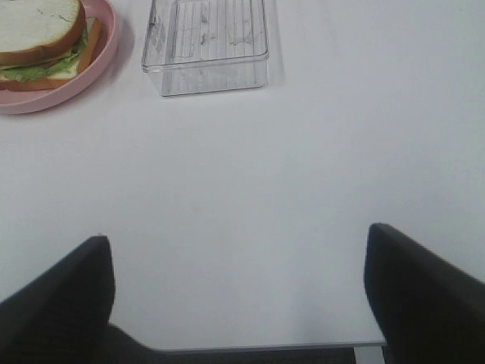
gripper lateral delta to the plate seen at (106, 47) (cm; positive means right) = -14
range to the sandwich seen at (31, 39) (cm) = 46
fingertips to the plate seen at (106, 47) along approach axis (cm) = 39
